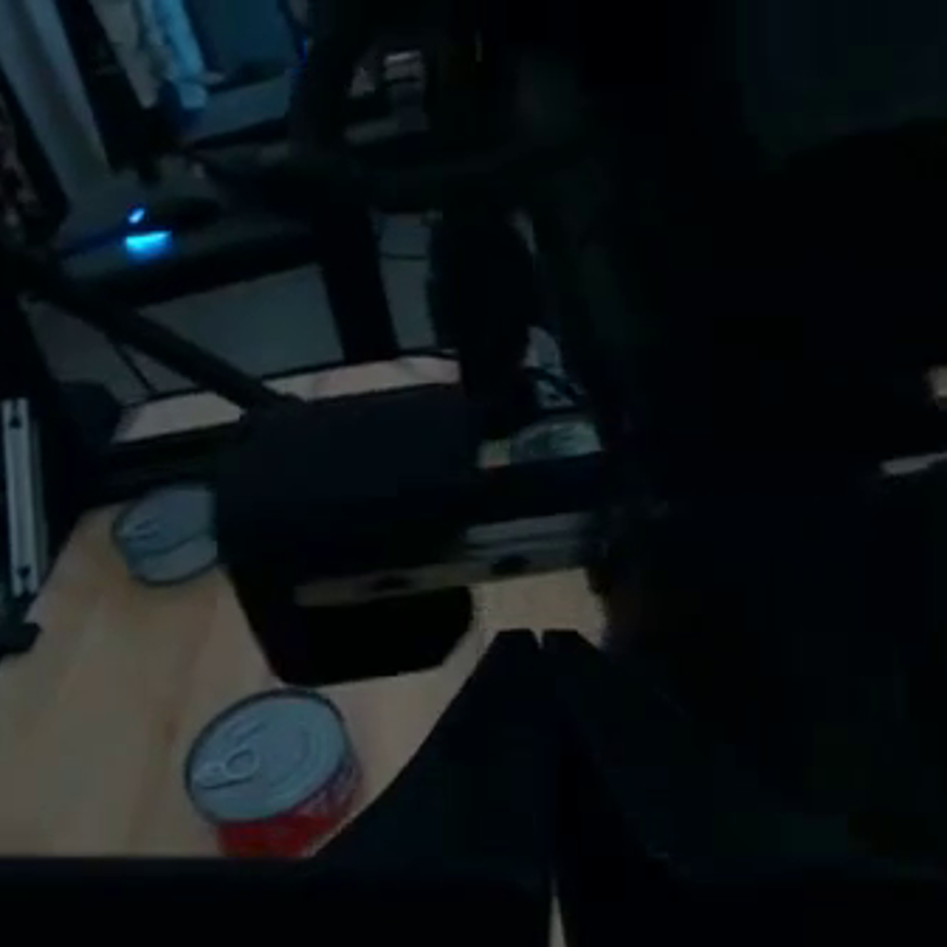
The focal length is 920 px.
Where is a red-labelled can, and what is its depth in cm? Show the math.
Position in the image: (269, 759)
Edges: (187, 773), (359, 773)
Size in pixels = 359 - 187 = 172 px
Real size ~ 8.8 cm
Distance = focal length * real size / size in pixels = 920 * 8.8 / 172 = 47.1 cm
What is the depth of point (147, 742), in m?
0.53
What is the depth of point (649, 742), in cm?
7.4
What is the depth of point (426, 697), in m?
0.52
